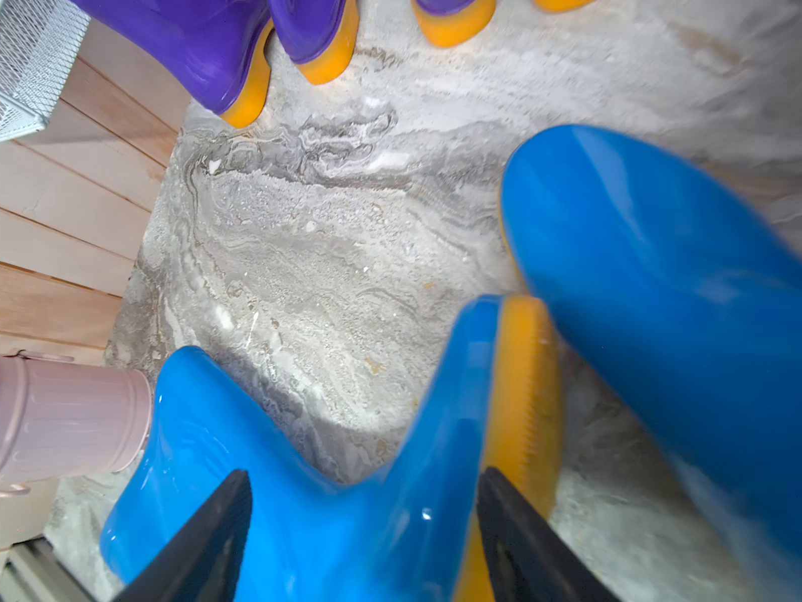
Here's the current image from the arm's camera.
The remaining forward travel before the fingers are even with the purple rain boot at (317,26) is 29.0 centimeters.
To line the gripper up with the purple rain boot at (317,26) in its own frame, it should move 4.5 centimeters to the left and 15.2 centimeters up.
